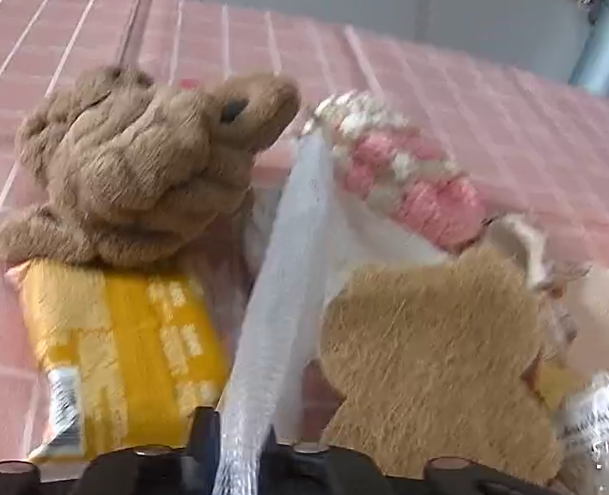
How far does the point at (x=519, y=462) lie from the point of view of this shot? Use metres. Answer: 0.179 metres
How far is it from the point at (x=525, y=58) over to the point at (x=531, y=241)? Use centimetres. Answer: 149.2 centimetres
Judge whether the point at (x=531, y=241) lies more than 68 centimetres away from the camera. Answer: no
